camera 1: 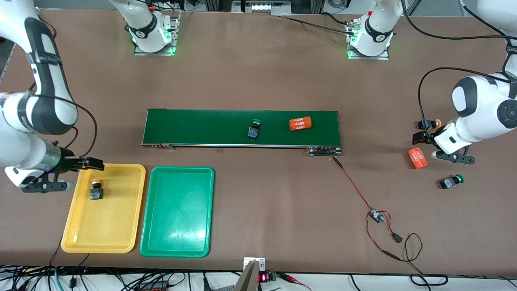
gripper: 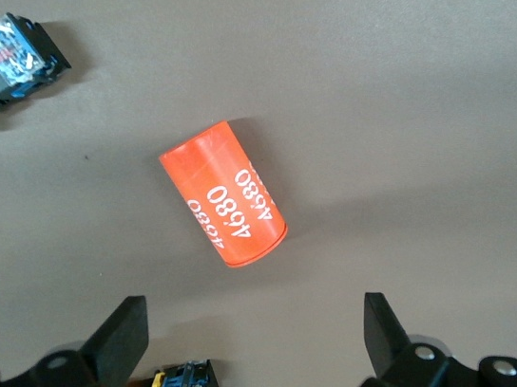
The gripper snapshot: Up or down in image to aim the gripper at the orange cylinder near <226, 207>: Up.
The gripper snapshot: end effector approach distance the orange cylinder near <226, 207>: 5.1 centimeters.
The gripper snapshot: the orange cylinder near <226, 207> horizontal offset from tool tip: Left 2.1 centimeters.
